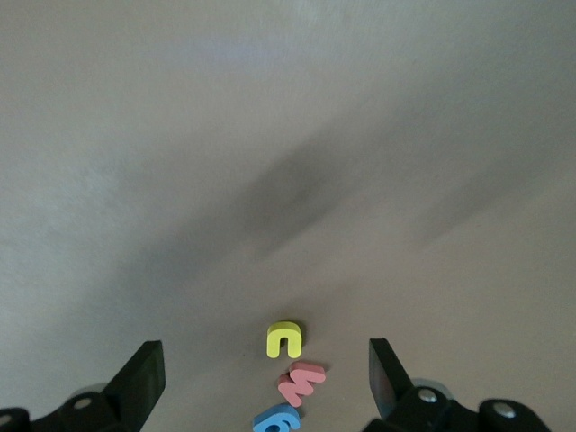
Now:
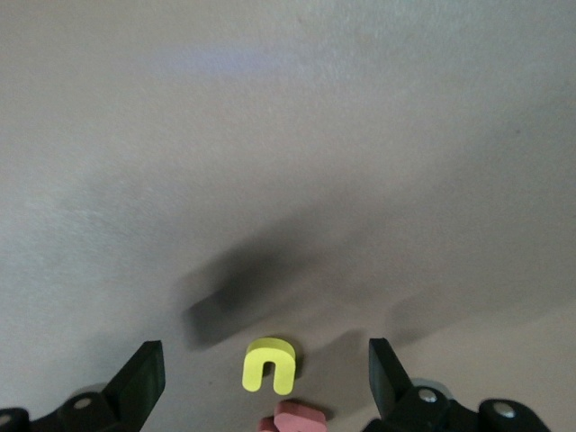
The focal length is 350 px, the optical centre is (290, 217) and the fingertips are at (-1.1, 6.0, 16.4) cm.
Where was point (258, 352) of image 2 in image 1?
[275, 332]
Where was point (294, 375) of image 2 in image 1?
[301, 344]
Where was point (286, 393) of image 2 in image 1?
[297, 356]
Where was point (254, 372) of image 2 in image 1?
[274, 345]
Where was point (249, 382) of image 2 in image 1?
[271, 352]
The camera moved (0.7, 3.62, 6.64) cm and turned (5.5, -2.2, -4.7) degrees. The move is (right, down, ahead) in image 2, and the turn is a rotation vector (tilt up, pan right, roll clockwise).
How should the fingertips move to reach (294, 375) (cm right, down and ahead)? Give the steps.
Match in image 1: (301, 344)
Lens distortion: small, but the point shifts too little to triangulate reliably
Depth ≈ 16.6 cm
Right of the camera = (x - centre x) · depth / focal length = (294 - 290) · 16.6 / 350 = 0.2 cm
Down from the camera = (y - centre y) · depth / focal length = (375 - 217) · 16.6 / 350 = 7.5 cm
From the fingertips = (right, down, depth) - fingertips = (0.2, 7.5, 16.6) - (-1.1, 6.0, 16.4) = (1.3, 1.5, 0.2) cm
Is that point where the fingertips would close? maybe
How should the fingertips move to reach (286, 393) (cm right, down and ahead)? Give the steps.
Match in image 1: (297, 356)
Lens distortion: small
With the camera's turn undone = (297, 356) rotated by (-5.5, 2.2, 4.7) degrees = (298, 397)
Shift in x = 298 - 286 = 12 px
Pixels from centre = 298 - 290 = 8 px
Depth = (focal length · move right - pixels from centre · move ahead) / shift = (350 · 0.7 - 8 · 6.64) / 12 = (245 - 53.12) / 12 = 191.88 / 12 = 16.0 cm
Right of the camera = (x - centre x) · depth / focal length = (286 - 290) · 16.0 / 350 = -0.2 cm
Down from the camera = (y - centre y) · depth / focal length = (393 - 217) · 16.0 / 350 = 8.0 cm
From the fingertips = (right, down, depth) - fingertips = (-0.2, 8.0, 16.0) - (-1.1, 6.0, 16.4) = (0.9, 2.0, -0.4) cm
Is that point where the fingertips would close? no
